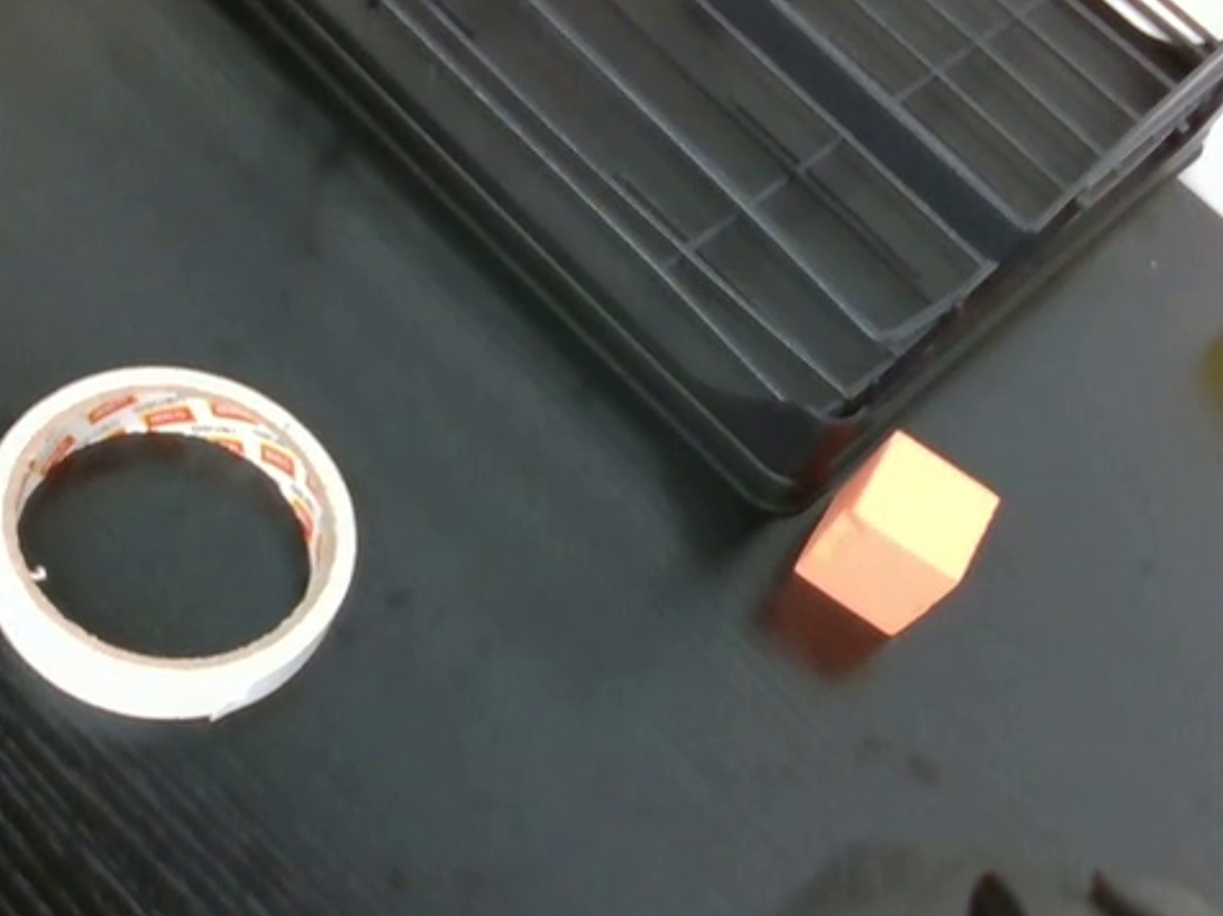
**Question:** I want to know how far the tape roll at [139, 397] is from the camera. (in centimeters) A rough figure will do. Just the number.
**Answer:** 41

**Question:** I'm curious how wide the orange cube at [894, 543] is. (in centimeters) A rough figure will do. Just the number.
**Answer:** 4

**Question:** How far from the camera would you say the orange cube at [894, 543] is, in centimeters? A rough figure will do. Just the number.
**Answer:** 44

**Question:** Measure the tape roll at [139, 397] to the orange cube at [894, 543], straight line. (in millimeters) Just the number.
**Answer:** 213

